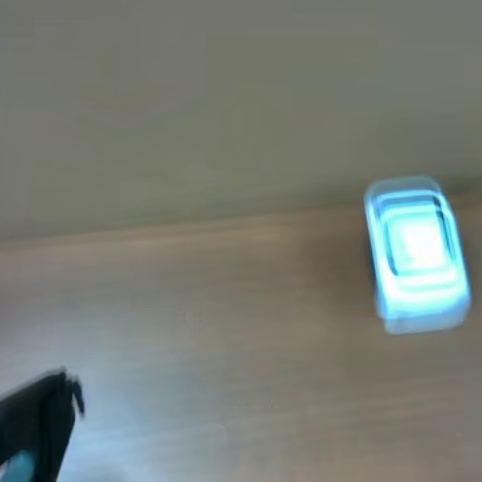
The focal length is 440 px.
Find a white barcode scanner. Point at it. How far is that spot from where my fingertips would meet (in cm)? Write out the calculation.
Where the fingertips would meet: at (288, 395), depth ≈ 9.5 cm
White barcode scanner: at (418, 260), depth ≈ 45.3 cm
Forward = object depth - fingertip depth = 45.3 - 9.5 = 35.8 cm
Right of the fingertips ≈ 13.2 cm
Down from the fingertips ≈ -1.5 cm
Straight-line distance = √(forward² + right² + down²) = √(35.8² + 13.2² + (-1.5)²) = 38.2 cm
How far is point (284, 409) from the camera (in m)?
0.45
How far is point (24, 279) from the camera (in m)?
0.55
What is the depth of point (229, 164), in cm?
52.1
